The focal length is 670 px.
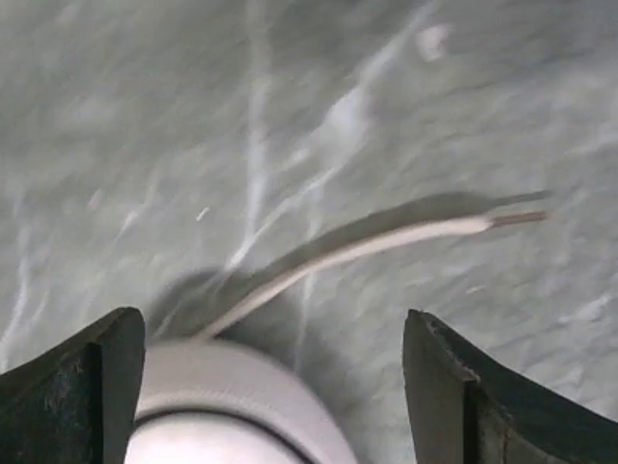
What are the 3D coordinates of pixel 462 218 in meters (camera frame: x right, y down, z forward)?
(0.049, -0.004, 0.213)

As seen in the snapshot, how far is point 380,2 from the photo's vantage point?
0.19m

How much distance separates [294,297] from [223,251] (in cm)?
2.9

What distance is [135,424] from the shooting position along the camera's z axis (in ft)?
0.66

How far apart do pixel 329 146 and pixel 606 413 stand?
0.14 metres

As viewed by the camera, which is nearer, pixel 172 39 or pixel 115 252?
pixel 172 39

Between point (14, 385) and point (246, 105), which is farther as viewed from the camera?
point (246, 105)

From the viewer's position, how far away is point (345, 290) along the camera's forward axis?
0.740 ft

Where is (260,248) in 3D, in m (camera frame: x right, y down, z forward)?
(-0.016, 0.005, 0.221)

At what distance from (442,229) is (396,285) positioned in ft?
0.08

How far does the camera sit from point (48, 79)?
0.20 metres

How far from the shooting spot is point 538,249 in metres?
0.22

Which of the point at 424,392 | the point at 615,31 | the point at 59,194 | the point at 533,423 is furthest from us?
the point at 59,194

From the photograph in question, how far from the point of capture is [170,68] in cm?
19.9

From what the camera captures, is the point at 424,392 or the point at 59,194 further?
the point at 59,194

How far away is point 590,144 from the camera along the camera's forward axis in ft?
0.66

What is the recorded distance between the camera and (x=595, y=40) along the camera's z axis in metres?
0.19

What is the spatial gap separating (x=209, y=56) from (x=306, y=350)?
0.10 metres

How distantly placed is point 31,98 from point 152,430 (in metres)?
0.11

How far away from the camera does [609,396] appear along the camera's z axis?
238mm

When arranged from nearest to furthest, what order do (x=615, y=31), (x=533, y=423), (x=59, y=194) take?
(x=533, y=423) → (x=615, y=31) → (x=59, y=194)

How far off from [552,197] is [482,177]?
0.075 ft

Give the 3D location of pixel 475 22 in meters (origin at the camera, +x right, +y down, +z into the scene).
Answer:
(0.047, -0.059, 0.190)
